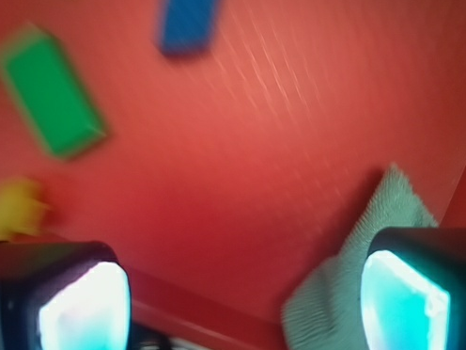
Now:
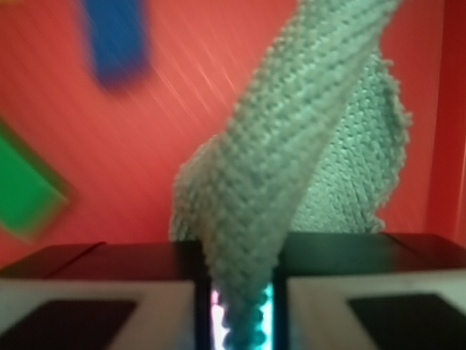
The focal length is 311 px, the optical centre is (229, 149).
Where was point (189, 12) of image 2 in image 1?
[257, 11]
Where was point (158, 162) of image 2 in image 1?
[193, 135]
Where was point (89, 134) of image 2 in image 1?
[142, 94]
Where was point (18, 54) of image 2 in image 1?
[101, 9]
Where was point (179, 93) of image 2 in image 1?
[229, 80]
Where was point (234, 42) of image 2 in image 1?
[290, 48]
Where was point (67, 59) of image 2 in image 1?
[141, 25]
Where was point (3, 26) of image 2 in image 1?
out of view
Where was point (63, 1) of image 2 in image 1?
out of view
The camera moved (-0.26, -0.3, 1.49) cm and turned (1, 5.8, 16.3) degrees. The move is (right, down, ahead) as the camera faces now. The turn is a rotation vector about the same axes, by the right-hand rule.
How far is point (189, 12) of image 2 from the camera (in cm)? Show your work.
Same point in image 1: (257, 11)
Lens distortion: small
Without the rotation = (257, 11) rotated by (-1, -5.8, -16.3) degrees = (187, 19)
Disparity in y = 19 - 12 = 7 px, too small to triangulate
Depth: about 15.3 cm
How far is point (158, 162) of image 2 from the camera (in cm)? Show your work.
Same point in image 1: (193, 135)
Lens distortion: small
Without the rotation = (193, 135) rotated by (-1, -5.8, -16.3) degrees = (159, 156)
Disparity in y = 156 - 162 = -6 px, too small to triangulate
Depth: about 15.5 cm
